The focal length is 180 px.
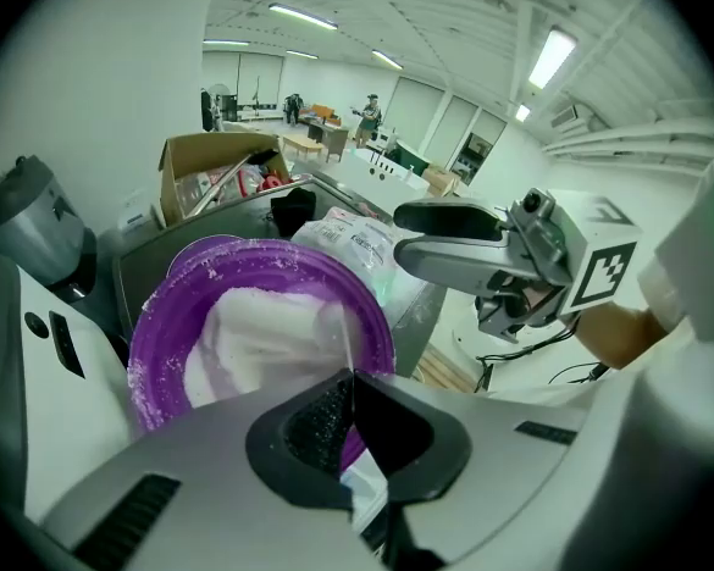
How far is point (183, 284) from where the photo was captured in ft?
0.34

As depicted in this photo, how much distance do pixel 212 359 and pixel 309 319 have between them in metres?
0.09

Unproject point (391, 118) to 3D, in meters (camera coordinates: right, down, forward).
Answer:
(1.027, -4.738, 4.133)

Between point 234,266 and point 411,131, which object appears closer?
point 234,266

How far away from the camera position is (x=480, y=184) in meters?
3.98

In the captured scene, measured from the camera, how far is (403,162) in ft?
13.99

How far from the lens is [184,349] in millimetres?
115

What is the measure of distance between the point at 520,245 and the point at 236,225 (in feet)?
1.53

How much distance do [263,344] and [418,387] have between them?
129 millimetres

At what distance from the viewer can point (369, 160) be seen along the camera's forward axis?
2577mm

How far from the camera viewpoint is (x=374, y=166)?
2550mm

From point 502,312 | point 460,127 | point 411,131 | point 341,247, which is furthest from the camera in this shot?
point 411,131

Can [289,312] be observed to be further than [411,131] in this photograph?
No

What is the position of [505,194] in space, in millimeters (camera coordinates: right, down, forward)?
(3781, -2251, 3672)

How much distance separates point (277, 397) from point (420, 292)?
1.227 ft

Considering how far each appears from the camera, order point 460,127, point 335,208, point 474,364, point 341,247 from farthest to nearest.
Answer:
point 460,127, point 474,364, point 335,208, point 341,247

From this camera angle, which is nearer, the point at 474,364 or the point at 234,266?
the point at 234,266

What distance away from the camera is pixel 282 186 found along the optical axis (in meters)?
0.48

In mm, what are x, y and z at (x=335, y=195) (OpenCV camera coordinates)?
(-67, -278, 533)

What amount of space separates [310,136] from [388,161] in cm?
195.5

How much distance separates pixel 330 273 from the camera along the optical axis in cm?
15.1

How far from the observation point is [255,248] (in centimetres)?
13.4

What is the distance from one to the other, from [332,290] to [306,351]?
0.190 ft
